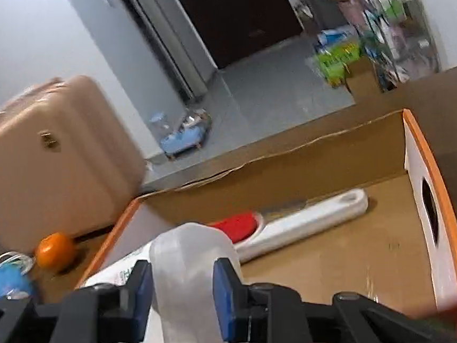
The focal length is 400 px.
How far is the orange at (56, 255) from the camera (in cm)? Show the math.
Real size ~ 5.7 cm
Opposite edges: (46, 237), (64, 269)
Apparent size = sqrt((64 - 46)**2 + (269 - 237)**2) = 37 px
Depth = focal length * real size / apparent size = 400 * 5.7 / 37 = 61.6 cm
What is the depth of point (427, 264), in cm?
25.9
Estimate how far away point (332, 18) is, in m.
2.70
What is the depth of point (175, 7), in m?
4.53
